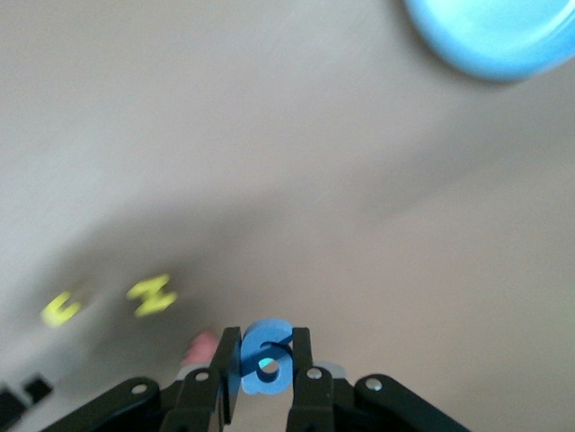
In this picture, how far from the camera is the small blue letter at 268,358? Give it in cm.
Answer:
14.3 cm from the camera.
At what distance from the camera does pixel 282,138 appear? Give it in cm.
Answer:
Approximately 31.0 cm.
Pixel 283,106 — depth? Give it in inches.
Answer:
It's about 11.9 in away.
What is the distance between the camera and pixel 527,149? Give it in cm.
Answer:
That's 32.8 cm.
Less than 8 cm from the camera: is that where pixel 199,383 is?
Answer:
no
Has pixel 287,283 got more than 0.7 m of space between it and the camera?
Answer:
no
